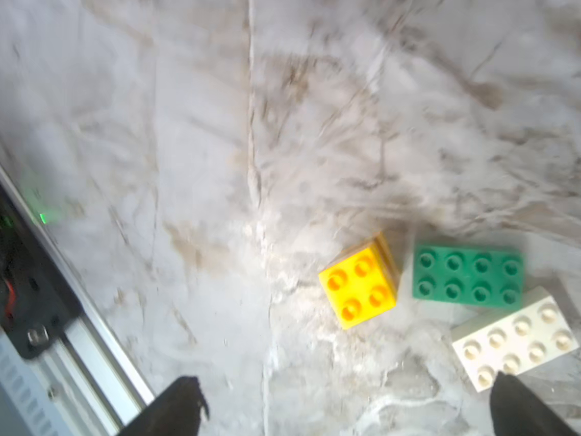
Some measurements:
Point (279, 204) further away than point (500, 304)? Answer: yes
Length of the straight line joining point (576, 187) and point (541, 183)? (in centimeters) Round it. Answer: 2
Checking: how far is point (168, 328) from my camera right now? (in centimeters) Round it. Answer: 30
